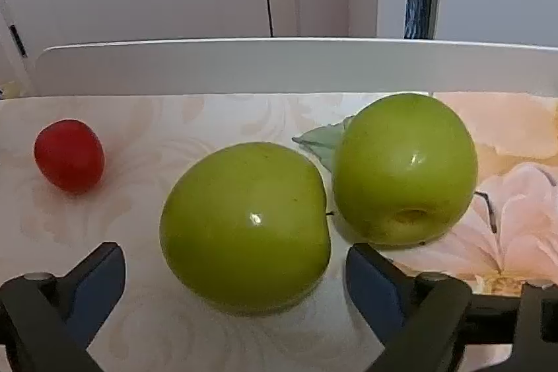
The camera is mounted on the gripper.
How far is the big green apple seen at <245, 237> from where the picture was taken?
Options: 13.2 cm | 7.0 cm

13.2 cm

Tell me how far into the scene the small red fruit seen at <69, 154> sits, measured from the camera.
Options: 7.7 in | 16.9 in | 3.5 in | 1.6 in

7.7 in

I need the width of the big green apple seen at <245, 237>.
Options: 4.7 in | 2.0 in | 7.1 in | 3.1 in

2.0 in

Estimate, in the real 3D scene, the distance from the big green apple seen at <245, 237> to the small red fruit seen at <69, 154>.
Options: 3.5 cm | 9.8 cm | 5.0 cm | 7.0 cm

9.8 cm

